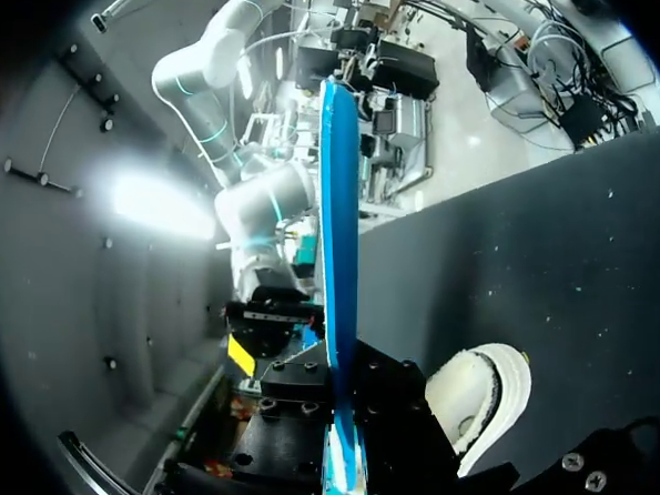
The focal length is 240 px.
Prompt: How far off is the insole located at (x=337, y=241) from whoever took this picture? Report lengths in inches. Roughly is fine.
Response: 3 in

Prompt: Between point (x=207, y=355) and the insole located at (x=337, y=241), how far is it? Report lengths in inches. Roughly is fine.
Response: 219 in

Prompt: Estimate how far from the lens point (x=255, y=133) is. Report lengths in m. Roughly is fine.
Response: 4.09 m

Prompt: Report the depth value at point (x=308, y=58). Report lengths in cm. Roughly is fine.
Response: 154 cm

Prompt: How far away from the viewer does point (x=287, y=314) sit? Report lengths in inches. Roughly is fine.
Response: 11 in

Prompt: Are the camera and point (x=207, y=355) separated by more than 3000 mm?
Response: Yes

